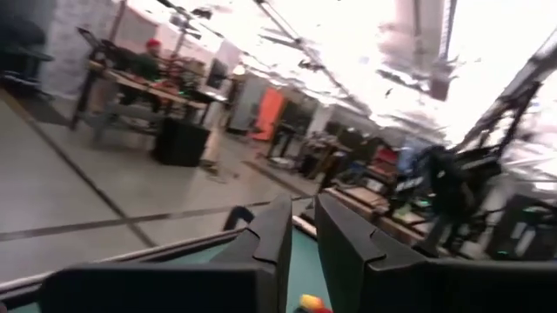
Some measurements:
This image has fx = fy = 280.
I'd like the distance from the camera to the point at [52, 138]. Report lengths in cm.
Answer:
299.3 centimetres
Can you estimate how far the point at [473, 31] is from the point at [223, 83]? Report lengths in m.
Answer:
3.671 metres
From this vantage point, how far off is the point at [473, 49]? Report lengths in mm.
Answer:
3840 millimetres
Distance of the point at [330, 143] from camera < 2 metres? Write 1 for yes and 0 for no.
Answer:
0
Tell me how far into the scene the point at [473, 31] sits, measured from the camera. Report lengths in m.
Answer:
3.612 metres
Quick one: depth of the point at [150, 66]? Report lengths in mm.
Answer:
3769 millimetres
